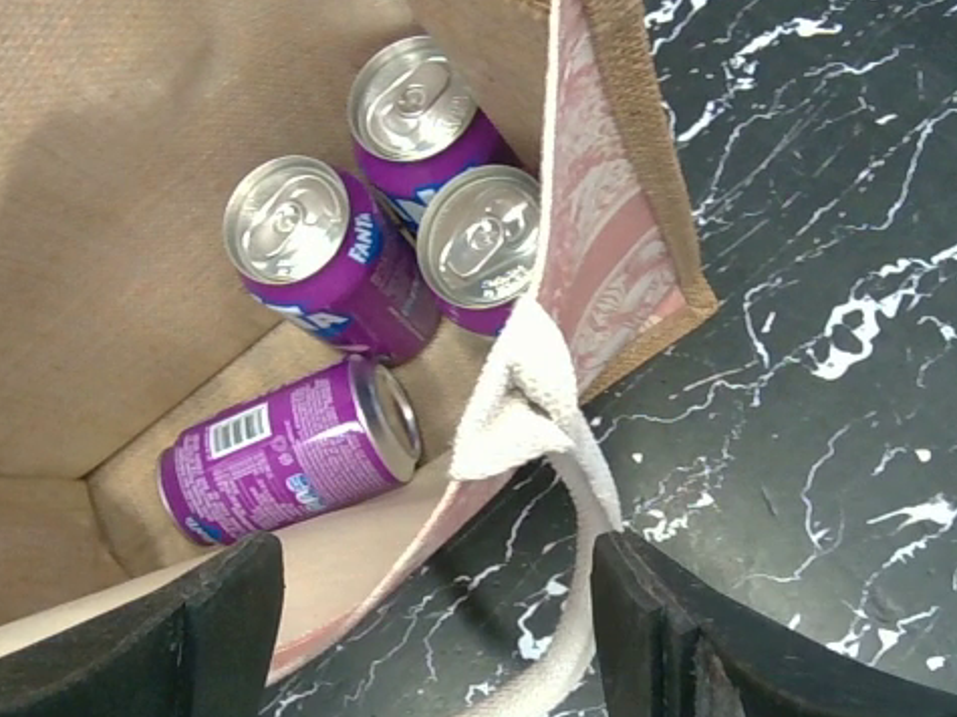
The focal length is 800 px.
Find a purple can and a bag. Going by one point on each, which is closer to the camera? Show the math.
Purple can: at (311, 242), depth: about 30.9 cm
Bag: at (47, 137), depth: about 26.9 cm
Depths: 26.9 < 30.9
Closer to the camera: bag
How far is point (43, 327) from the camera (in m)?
0.326
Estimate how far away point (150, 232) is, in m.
0.332
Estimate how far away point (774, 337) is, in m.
0.375
